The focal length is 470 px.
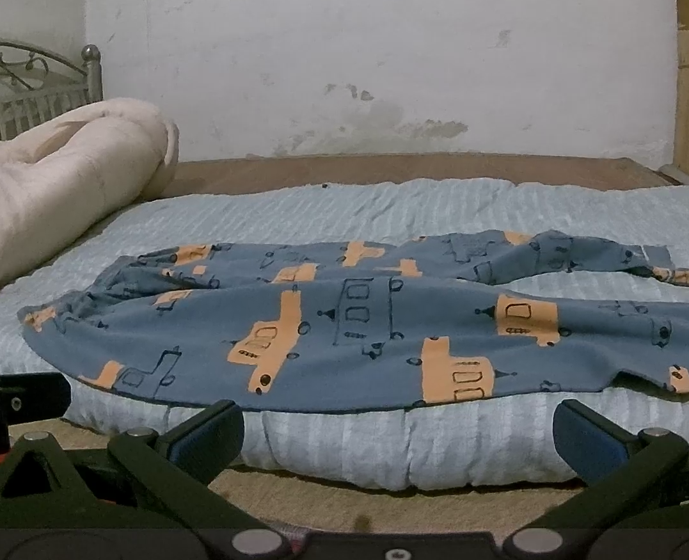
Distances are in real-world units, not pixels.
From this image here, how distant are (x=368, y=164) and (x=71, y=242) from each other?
0.923m

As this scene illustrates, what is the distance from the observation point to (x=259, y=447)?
271 mm

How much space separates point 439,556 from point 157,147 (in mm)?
1183

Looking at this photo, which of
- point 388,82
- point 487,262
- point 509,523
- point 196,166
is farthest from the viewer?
point 196,166

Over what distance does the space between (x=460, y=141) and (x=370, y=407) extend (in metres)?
1.451

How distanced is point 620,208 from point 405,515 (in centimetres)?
58.0

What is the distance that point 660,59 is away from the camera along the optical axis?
4.029ft

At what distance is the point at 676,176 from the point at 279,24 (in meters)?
1.436

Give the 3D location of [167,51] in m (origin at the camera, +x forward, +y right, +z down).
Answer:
(1.690, -0.738, -0.912)

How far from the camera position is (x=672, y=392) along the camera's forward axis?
0.226 metres

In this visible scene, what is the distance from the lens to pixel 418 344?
301 mm

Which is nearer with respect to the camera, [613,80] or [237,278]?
[237,278]

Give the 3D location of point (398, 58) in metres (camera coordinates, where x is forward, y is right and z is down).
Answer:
(1.500, 0.167, -0.751)

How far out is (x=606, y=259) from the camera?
1.374ft

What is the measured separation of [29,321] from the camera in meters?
0.364

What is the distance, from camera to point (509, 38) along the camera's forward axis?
4.496ft

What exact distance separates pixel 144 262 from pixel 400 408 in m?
0.390

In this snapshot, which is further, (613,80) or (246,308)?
(613,80)

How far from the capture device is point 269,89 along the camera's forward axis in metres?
1.658

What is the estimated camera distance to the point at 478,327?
0.306 meters

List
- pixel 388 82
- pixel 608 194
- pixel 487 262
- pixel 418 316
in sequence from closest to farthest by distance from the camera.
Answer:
pixel 418 316 → pixel 487 262 → pixel 608 194 → pixel 388 82

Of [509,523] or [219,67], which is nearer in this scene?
[509,523]

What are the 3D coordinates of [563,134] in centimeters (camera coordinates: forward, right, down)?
(144.1, 72.7, -49.5)
